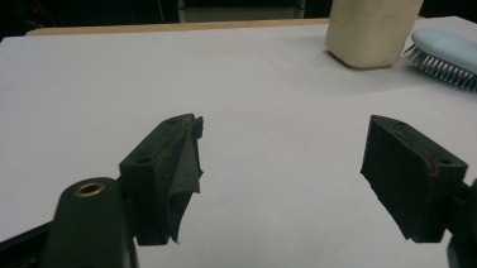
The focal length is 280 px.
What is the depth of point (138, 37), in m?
0.361
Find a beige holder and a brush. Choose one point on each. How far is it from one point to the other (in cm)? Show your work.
Beige holder: at (371, 23), depth ≈ 30.0 cm
Brush: at (461, 62), depth ≈ 31.1 cm
Gap in the image plane ≈ 11.4 cm
Depth gap = 31.1 - 30.0 = 1.1 cm
Straight-line distance = √(gap in the image plane² + depth gap²) = √(11.4² + 1.1²) = 11.5 cm
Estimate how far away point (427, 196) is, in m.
0.076
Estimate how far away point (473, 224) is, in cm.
6.5
